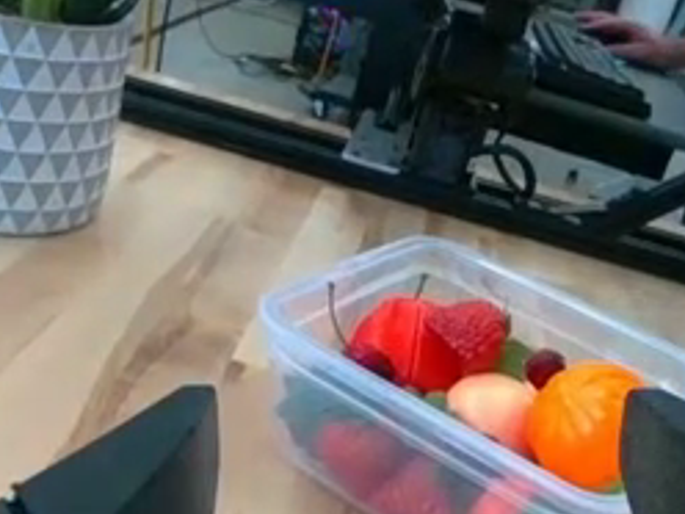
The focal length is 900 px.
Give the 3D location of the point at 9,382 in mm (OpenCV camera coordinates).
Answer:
(-121, 46, 325)

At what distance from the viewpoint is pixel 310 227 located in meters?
0.496

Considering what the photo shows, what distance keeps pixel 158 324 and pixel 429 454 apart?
0.447 ft

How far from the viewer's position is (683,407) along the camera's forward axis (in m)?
0.097

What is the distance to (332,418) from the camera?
1.047 ft

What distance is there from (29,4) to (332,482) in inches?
11.42

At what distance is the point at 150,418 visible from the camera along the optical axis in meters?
0.096

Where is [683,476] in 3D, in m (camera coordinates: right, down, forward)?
(0.034, 0.022, 0.090)

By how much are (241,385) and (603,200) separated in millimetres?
445

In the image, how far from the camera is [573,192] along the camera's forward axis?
2.405ft

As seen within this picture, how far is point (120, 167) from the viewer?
0.501 metres

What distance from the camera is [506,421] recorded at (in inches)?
13.97

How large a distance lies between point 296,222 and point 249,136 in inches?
5.41

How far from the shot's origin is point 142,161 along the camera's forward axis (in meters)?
0.515

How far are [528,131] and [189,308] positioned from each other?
0.446 meters

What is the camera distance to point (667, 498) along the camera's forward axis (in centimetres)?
9.3

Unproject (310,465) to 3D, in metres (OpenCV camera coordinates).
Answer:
(-0.012, 0.076, 0.324)
